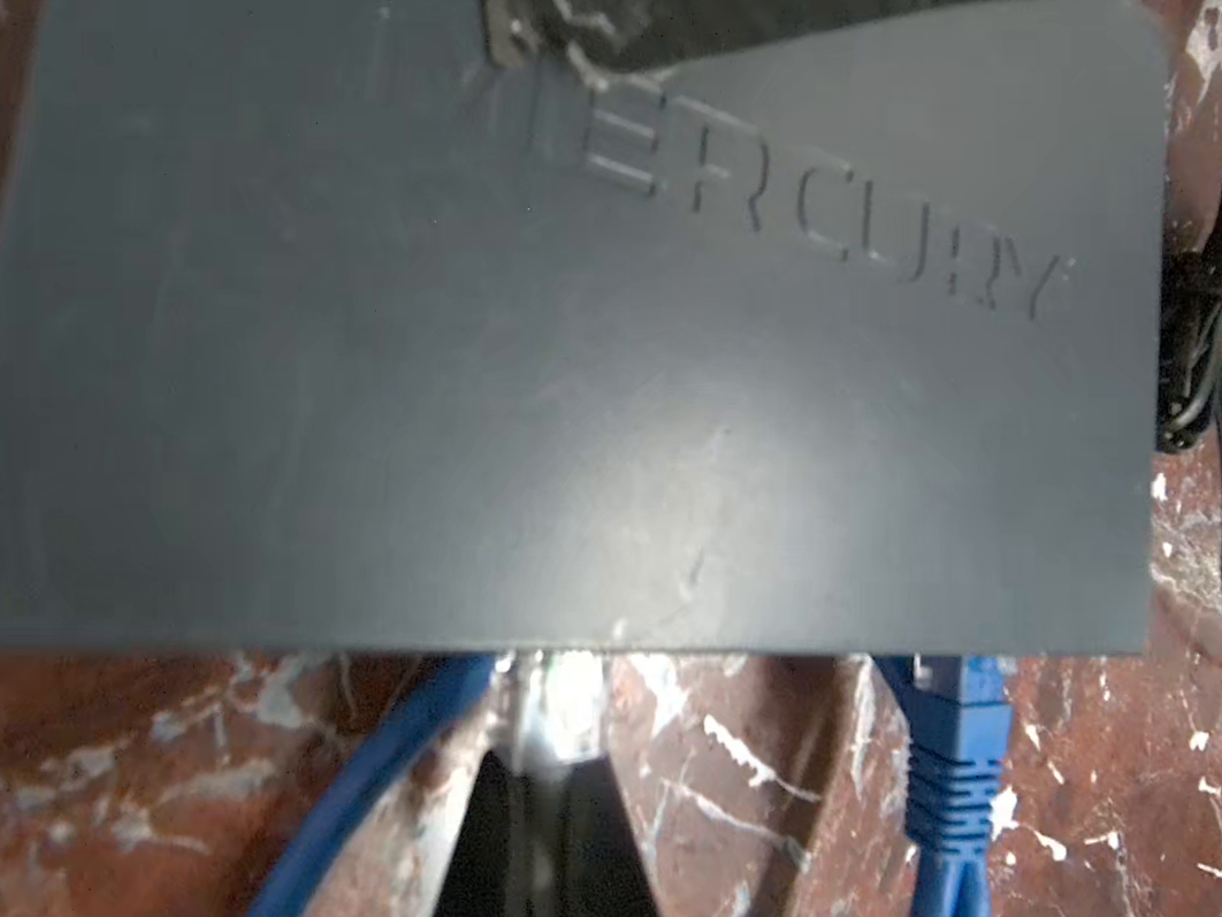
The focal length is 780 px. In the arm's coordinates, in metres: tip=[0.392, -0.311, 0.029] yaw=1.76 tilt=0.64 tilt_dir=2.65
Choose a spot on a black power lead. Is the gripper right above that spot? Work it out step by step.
Black power lead: pixel (1212, 277)
Going straight down, the gripper lands at: (494, 741)
Offset right in the picture ≈ 0.170 m
Offset up in the picture ≈ 0.067 m
Picture right, in the arm's axes = (cos(yaw), sin(yaw)) = (cos(1.76), sin(1.76)) = (-0.188, 0.982)
Picture up, in the arm's axes = (-sin(yaw), cos(yaw)) = (-0.982, -0.188)
Move = offset right · picture right + offset up · picture up = 0.170 · (-0.188, 0.982) + 0.067 · (-0.982, -0.188) = (-0.098, 0.154) m
Target = tip + move = (0.392, -0.311) + (-0.098, 0.154) = (0.294, -0.157) m
Length of the move = √((-0.098)² + 0.154²) = 0.183 m
Lined up (within 0.02 m)? 0.183 ≥ 0.02, so no
